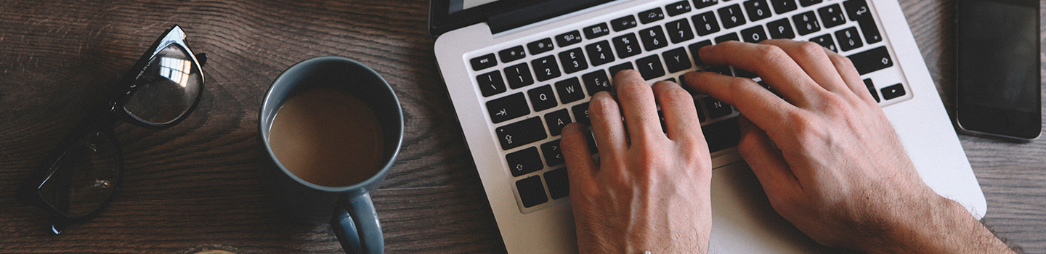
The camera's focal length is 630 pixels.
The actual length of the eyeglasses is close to fourteen centimetres.
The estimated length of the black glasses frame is fourteen centimetres.
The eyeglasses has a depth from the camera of forty centimetres.
